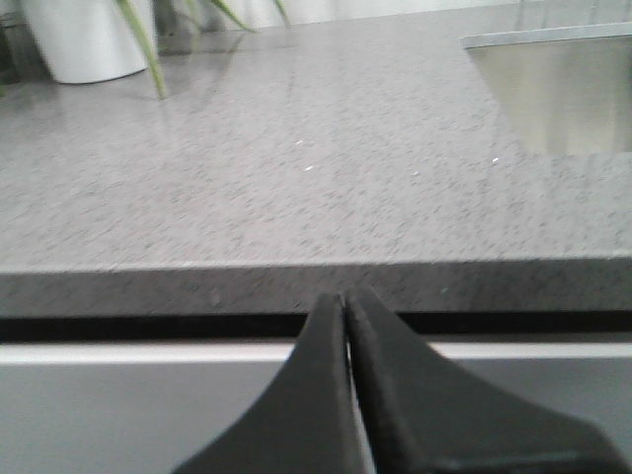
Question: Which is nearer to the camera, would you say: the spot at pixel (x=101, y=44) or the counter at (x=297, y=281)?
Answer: the counter at (x=297, y=281)

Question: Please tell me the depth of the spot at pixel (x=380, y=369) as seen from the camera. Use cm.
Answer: 7.8 centimeters

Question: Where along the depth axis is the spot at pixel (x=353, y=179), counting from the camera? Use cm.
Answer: 33.4 centimeters

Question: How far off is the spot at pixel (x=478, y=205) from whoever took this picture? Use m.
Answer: 0.293 meters

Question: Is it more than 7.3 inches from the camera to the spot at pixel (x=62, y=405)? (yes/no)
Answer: yes

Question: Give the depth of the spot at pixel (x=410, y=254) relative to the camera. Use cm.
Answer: 26.2 centimeters

